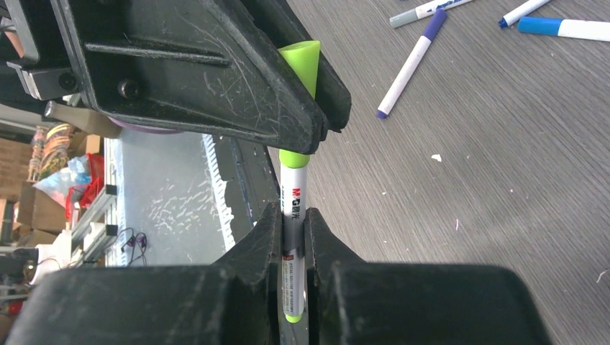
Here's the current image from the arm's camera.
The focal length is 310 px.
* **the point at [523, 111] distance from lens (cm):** 25.7
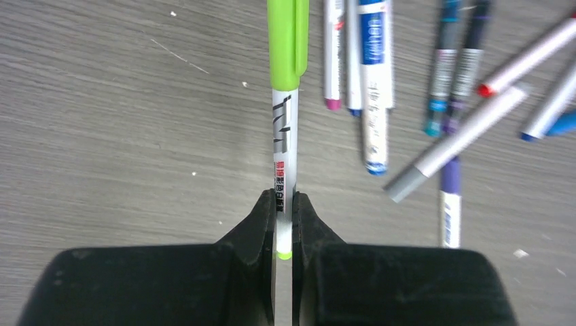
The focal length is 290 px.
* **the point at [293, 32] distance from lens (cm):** 9.4
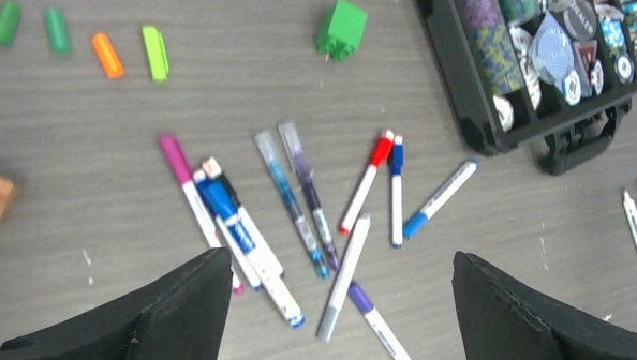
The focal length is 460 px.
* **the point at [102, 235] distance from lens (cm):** 35.9
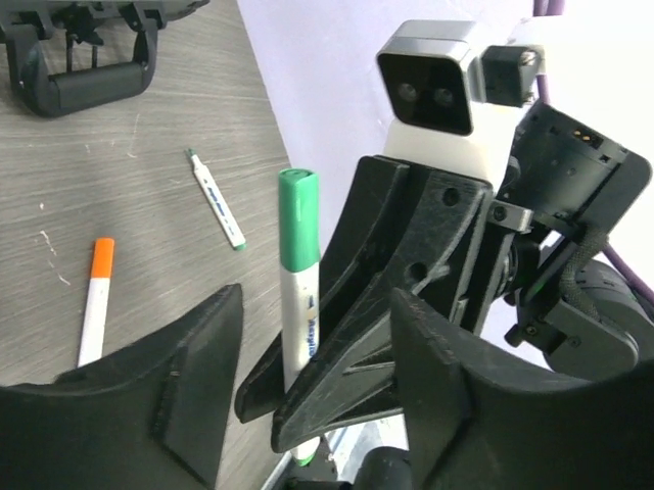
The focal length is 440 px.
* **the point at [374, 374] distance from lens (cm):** 17.2
